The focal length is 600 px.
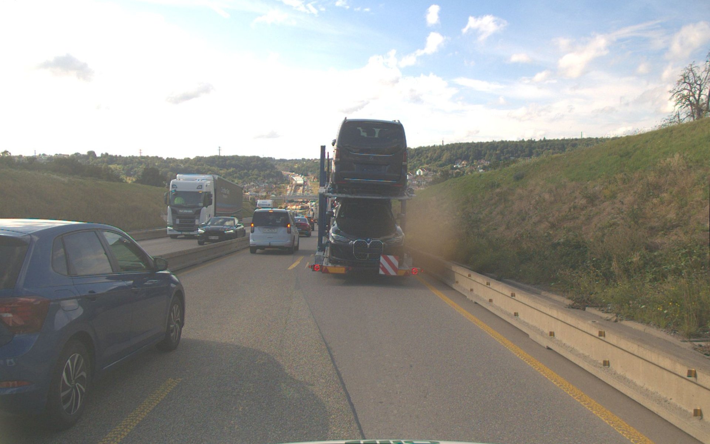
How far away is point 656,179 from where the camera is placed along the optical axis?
886 inches

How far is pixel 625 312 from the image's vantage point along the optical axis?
30.9ft

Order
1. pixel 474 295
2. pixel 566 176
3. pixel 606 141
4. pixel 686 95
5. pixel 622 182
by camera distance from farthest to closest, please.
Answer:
pixel 686 95
pixel 606 141
pixel 566 176
pixel 622 182
pixel 474 295

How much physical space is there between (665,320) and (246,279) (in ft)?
31.8

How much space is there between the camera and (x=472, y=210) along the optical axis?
145 feet

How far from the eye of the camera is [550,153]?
4439cm

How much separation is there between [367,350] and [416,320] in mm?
2360

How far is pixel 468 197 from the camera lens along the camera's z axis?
163ft

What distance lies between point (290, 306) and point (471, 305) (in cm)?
328

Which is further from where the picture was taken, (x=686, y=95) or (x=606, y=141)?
(x=686, y=95)

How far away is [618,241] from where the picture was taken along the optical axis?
12243mm

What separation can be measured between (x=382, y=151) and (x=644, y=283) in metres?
6.44

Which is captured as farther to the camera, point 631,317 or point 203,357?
point 631,317

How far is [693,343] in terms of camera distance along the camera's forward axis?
25.3 feet

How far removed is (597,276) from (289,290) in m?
6.32

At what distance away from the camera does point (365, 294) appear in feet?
40.7

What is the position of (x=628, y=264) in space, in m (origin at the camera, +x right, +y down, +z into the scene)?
(4.95, 0.82, 11.05)

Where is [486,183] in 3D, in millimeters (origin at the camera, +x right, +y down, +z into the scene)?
(11245, -2973, 53231)

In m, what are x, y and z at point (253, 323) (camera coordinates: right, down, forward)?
(-1.57, 1.46, 8.73)

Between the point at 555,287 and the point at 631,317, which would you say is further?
the point at 555,287

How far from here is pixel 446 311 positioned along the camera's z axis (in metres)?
10.2

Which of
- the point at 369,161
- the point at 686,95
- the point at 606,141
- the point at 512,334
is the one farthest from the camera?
the point at 686,95

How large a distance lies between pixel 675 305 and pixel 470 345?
3.28 metres
